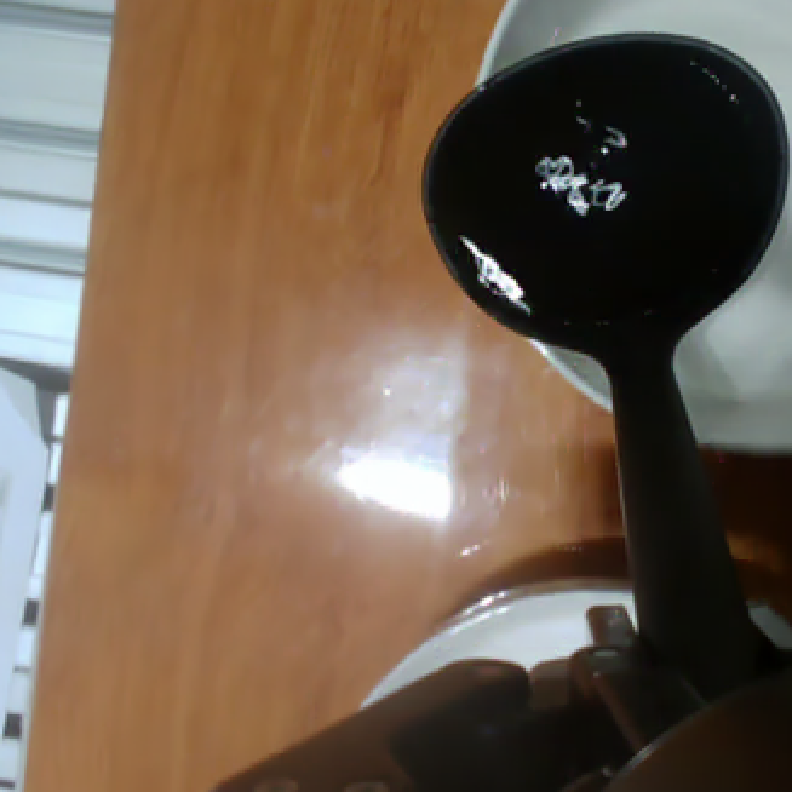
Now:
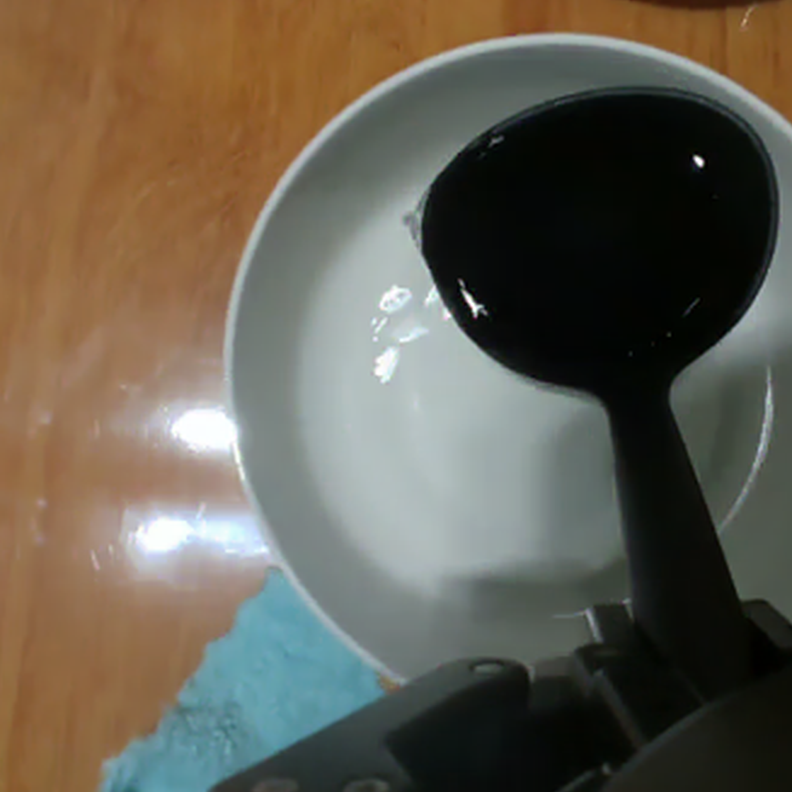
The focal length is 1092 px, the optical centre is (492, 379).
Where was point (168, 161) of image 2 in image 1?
[276, 572]
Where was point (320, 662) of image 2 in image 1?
out of view
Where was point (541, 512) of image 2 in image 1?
out of view
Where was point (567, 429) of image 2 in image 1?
out of view
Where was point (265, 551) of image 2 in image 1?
out of view
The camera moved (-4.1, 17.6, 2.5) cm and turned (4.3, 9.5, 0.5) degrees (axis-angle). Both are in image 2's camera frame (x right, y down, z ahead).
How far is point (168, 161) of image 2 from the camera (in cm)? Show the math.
In image 1: (276, 572)
Lens distortion: small
Corrected for the turn = (276, 572) rotated by (-4.3, -9.5, -0.5) degrees = (76, 673)
Shift in y = 673 - 161 = 512 px
Pixels from centre = 673 - 379 = 294 px
Depth = (focal length · move down - pixels from centre · move ahead) / shift = (1092 · 17.6 - 294 · 2.5) / 512 = (19219.2 - 735) / 512 = 18484.2 / 512 = 36.1 cm
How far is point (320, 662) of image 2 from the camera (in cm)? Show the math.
In image 1: out of view, so can't triangulate
Estimated depth ≈ 35.2 cm
